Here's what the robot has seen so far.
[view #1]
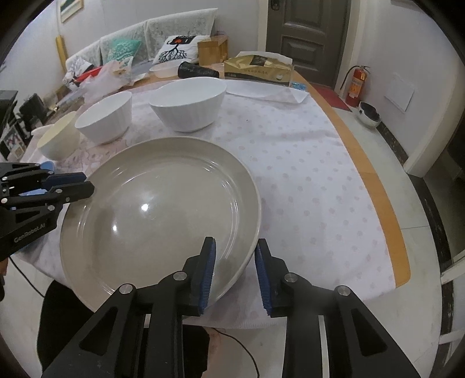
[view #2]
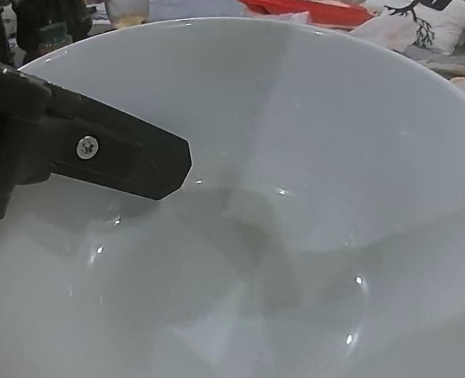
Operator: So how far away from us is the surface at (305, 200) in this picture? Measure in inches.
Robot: roughly 4.4 in
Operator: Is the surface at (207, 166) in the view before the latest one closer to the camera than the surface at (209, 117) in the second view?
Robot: no
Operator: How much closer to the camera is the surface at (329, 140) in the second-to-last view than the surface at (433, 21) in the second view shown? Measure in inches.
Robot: 31.1 in
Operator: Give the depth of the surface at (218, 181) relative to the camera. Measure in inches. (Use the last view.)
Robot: roughly 4.6 in
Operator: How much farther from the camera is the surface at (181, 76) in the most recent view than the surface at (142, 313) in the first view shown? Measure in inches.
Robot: 1.6 in
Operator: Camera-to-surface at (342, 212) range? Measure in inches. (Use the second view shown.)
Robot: roughly 4.1 in
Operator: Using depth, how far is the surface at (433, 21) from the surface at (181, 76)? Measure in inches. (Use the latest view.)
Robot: roughly 49.9 in
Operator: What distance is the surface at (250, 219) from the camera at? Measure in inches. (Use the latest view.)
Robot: roughly 4.5 in
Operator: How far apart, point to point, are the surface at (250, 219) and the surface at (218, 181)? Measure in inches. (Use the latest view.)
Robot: roughly 0.6 in
